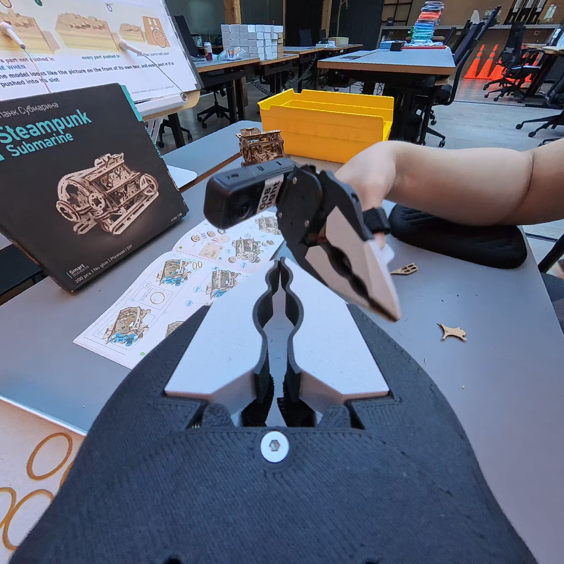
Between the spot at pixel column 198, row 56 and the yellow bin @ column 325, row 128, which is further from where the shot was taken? Given the yellow bin @ column 325, row 128 and the spot at pixel column 198, row 56, the farther one from the lens is the spot at pixel column 198, row 56.
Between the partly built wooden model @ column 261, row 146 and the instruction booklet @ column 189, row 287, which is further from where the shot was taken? Given the instruction booklet @ column 189, row 287 and the partly built wooden model @ column 261, row 146, the farther one from the lens is the partly built wooden model.
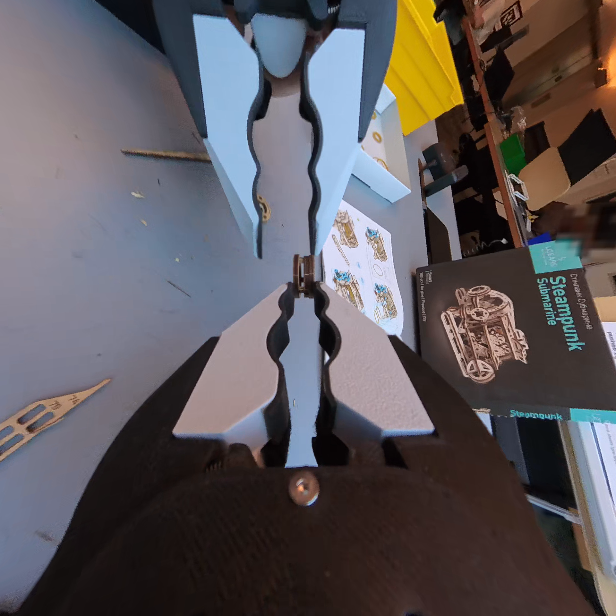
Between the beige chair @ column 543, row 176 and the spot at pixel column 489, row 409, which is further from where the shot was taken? Given the spot at pixel column 489, row 409 and the beige chair @ column 543, row 176, the farther one from the lens is the beige chair @ column 543, row 176.
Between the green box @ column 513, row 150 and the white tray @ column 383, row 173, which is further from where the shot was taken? Given the white tray @ column 383, row 173 and the green box @ column 513, row 150, the farther one from the lens is the green box.
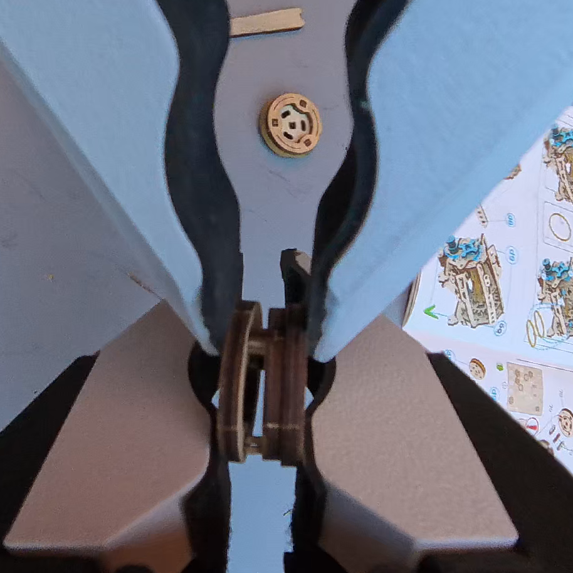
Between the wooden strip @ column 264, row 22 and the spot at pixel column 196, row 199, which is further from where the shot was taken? Given the spot at pixel column 196, row 199 and the wooden strip @ column 264, row 22, the farther one from the lens is the wooden strip @ column 264, row 22.
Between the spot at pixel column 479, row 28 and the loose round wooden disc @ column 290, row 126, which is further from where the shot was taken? Given the loose round wooden disc @ column 290, row 126 and the spot at pixel column 479, row 28, the farther one from the lens is the loose round wooden disc @ column 290, row 126.
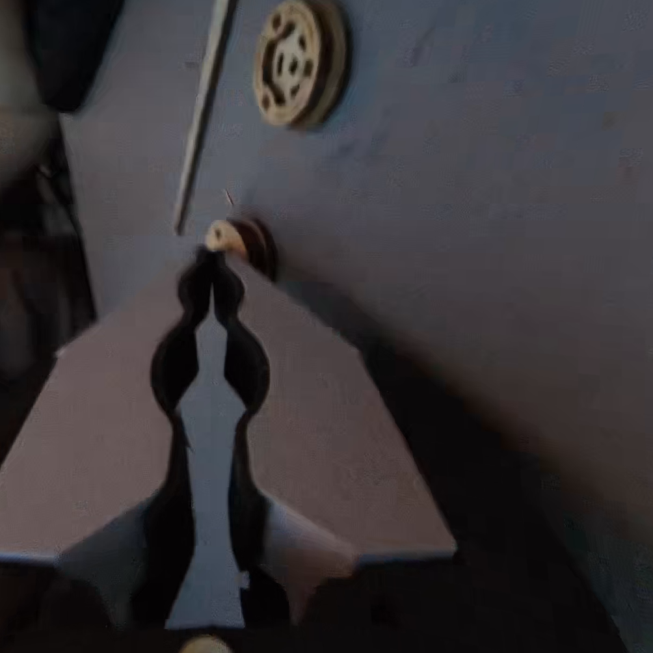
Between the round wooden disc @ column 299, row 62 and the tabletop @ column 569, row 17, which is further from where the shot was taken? Given the tabletop @ column 569, row 17 and the round wooden disc @ column 299, row 62, the farther one from the lens is the round wooden disc.
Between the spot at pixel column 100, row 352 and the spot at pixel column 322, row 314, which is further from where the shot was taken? Given the spot at pixel column 322, row 314 and the spot at pixel column 100, row 352, the farther one from the lens is the spot at pixel column 322, row 314.
